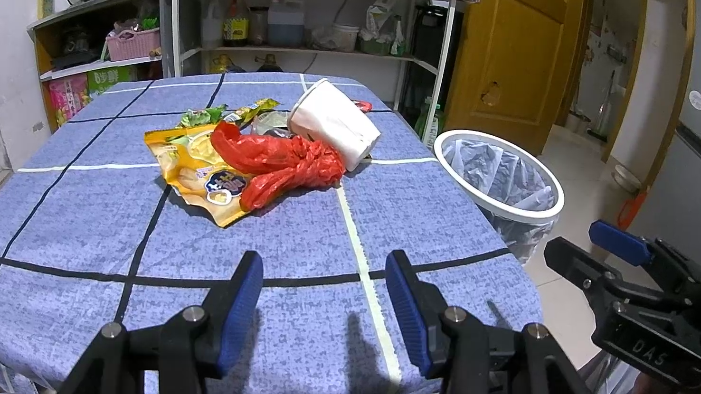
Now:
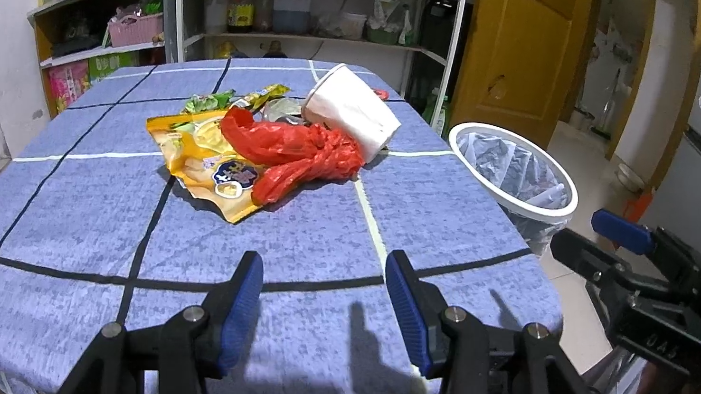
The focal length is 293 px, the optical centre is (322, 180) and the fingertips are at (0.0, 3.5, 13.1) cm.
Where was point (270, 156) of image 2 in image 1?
[256, 166]
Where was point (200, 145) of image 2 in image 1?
[194, 157]
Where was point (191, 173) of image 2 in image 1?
[185, 181]
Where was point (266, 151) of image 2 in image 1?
[252, 161]
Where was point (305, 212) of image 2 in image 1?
[289, 217]
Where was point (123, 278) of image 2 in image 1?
[123, 276]
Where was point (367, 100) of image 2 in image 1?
[348, 113]
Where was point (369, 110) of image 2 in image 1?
[350, 122]
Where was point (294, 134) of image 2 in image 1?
[278, 145]
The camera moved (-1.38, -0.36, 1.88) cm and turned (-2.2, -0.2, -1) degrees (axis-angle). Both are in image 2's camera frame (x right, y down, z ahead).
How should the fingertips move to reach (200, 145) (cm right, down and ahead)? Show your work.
Same point in image 1: (194, 157)
Lens distortion: small
With the camera's turn undone = (194, 157) rotated by (2.2, 0.2, 1) degrees = (195, 143)
Shift in x = 195 - 200 = -5 px, too small to triangulate
Depth ≈ 24.1 cm
Right of the camera ≈ -10.8 cm
Down from the camera ≈ -3.1 cm
From the fingertips = (right, down, depth) - fingertips = (-10.8, -3.1, 24.1) - (0.0, 3.5, 13.1) = (-10.8, -6.6, 11.0) cm
Between the fingers? no
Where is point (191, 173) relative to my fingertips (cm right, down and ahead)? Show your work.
Same point in image 1: (185, 181)
Lens distortion: small
With the camera's turn undone = (185, 181) rotated by (2.2, 0.2, 1) degrees = (186, 167)
Shift in y = 167 - 173 = -6 px, too small to triangulate
Depth ≈ 21.3 cm
Right of the camera ≈ -10.3 cm
Down from the camera ≈ -0.6 cm
From the fingertips = (right, down, depth) - fingertips = (-10.3, -0.6, 21.3) - (0.0, 3.5, 13.1) = (-10.3, -4.1, 8.2) cm
Between the fingers? no
